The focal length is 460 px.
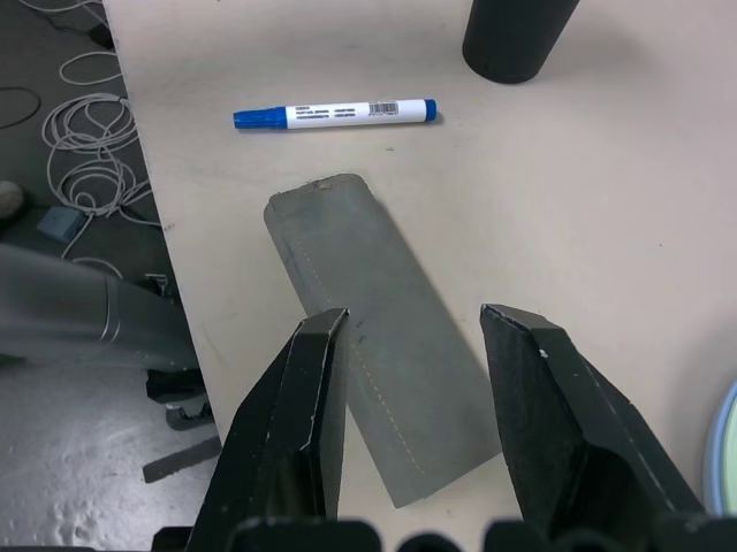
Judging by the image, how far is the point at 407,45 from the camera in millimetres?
314

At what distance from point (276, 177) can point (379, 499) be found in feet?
0.571

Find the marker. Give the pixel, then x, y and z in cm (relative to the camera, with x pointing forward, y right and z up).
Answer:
[333, 113], at (26.8, -1.8, 9.7)

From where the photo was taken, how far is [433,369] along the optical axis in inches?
8.04

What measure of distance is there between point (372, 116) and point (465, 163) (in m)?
0.063

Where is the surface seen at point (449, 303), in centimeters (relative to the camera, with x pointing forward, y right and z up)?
(22.7, 4.3, -1.3)

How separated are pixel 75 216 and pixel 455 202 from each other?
0.955 metres

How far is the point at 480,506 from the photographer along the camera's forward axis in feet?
0.605

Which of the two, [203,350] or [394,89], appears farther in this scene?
[394,89]

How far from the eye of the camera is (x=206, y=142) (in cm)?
26.4

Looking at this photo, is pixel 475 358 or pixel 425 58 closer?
pixel 475 358

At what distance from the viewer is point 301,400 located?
0.066 m

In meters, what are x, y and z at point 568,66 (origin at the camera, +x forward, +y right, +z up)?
(0.317, 0.144, 0.150)

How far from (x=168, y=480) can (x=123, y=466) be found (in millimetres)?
82

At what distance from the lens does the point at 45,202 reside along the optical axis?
975 millimetres

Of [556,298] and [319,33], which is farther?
[319,33]

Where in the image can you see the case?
(381, 381)

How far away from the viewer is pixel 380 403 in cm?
19.4

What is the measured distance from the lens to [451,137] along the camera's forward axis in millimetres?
281
